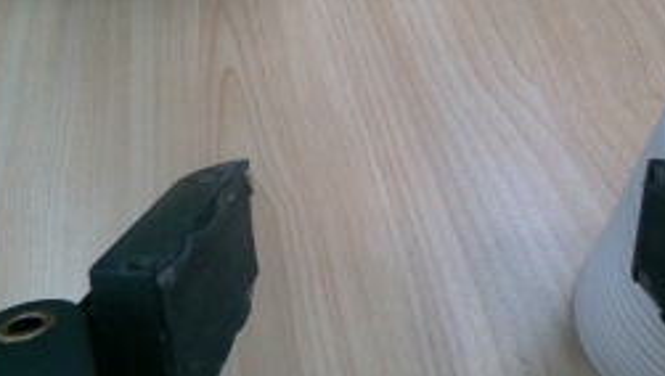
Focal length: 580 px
### How much is the distance from pixel (59, 149) to pixel (647, 109)? (Unit: millimeters) Reply in plain English.
Pixel (59, 149) and pixel (647, 109) are 253 millimeters apart.

### is pixel (507, 271) nearer to camera compared to pixel (358, 162)
(yes/no)
Yes

### What distance separates pixel (647, 109) from the camera? (Unit: millimeters) Reply in plain English.
The range from the camera to pixel (647, 109) is 227 millimeters.

